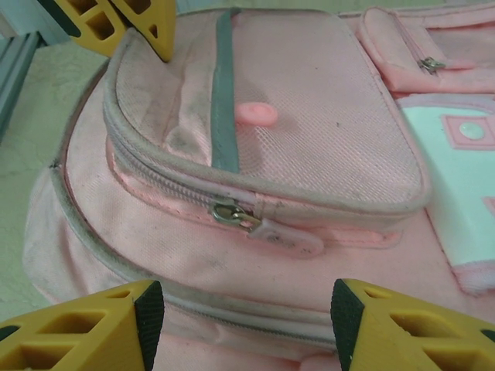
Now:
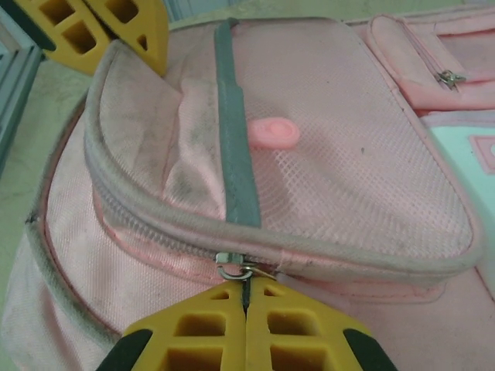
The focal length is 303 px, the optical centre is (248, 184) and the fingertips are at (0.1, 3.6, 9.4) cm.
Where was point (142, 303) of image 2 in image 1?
[142, 235]
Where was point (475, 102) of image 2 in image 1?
[452, 86]
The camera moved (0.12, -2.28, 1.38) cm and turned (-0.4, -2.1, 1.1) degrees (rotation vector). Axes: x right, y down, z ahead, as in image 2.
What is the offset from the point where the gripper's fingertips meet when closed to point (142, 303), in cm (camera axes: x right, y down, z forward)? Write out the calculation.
In image 1: (142, 235)
Lens distortion: small
With the camera's turn undone = (142, 235) rotated by (0.4, 2.1, -1.1) degrees = (155, 234)
Disparity in y = 234 - 303 = -69 px
Pixels from centre = 234 - 184 = 50 px
Depth = (focal length * move down - pixels from centre * move ahead) / disparity = (303 * (-2.28) - 50 * 1.38) / (-69) = (-690.84 - 69) / (-69) = -759.84 / (-69) = 11.0 cm
Right of the camera = (x - centre x) * depth / focal length = (142 - 248) * 11.0 / 303 = -3.8 cm
Down from the camera = (y - centre y) * depth / focal length = (303 - 184) * 11.0 / 303 = 4.3 cm
From the fingertips = (right, down, depth) - fingertips = (-3.8, 4.3, 11.0) - (0.1, 3.6, 9.4) = (-3.9, 0.7, 1.6) cm
Would the fingertips close on that exact spot? maybe
